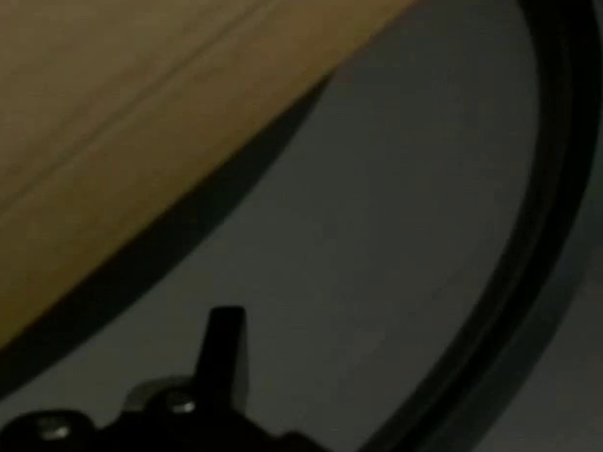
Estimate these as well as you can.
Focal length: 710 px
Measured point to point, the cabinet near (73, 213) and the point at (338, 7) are 5.5 centimetres apart.
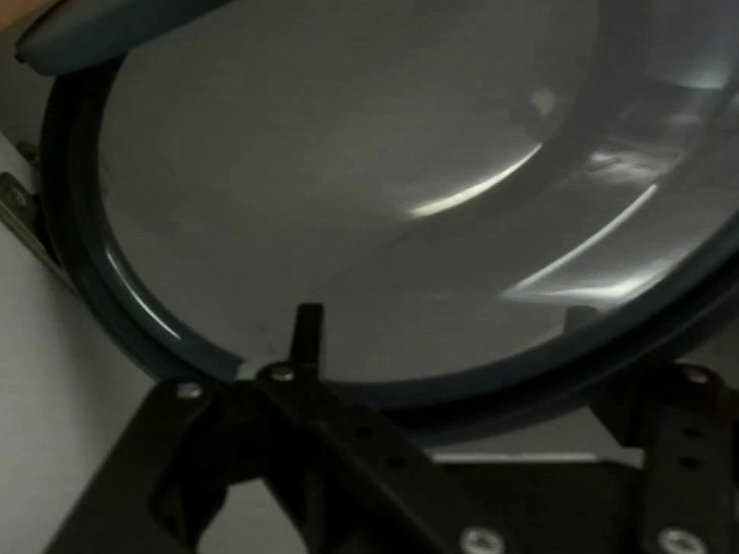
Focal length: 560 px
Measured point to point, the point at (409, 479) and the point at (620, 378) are 7.6 centimetres apart.
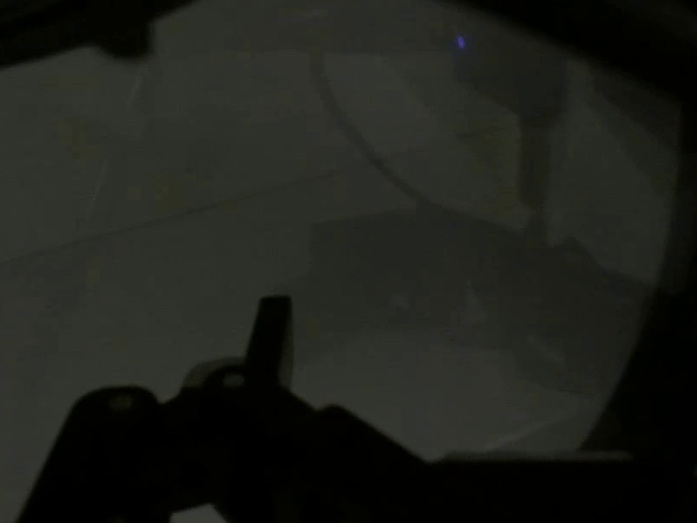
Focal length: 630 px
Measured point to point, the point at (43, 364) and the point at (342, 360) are 17.2 centimetres apart.
